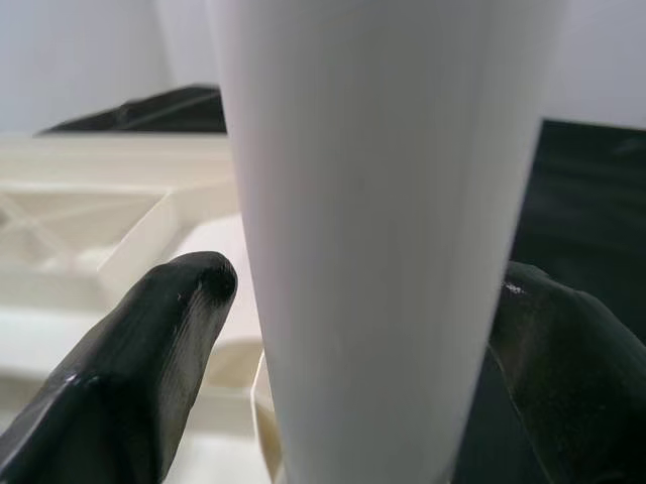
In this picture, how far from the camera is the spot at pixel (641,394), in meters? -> roughly 0.056 meters
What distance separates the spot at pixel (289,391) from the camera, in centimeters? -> roughly 7.7 centimeters
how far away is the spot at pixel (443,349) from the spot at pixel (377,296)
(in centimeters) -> roughly 1.9 centimeters
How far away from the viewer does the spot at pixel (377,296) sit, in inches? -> roughly 2.4 inches
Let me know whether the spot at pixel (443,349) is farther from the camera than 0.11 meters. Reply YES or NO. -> NO
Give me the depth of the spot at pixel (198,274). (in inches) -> roughly 3.1 inches
